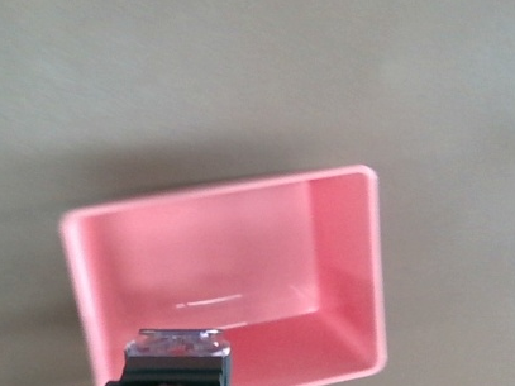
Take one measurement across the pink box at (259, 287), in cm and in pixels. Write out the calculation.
Physical size ≈ 15.0 cm
Edges: (80, 313), (380, 271)
Size in pixels = √((380 − 80)² + (313 − 271)²) = 303 px
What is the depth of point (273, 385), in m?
0.26
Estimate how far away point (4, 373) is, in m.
0.30
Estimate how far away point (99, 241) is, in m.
0.29
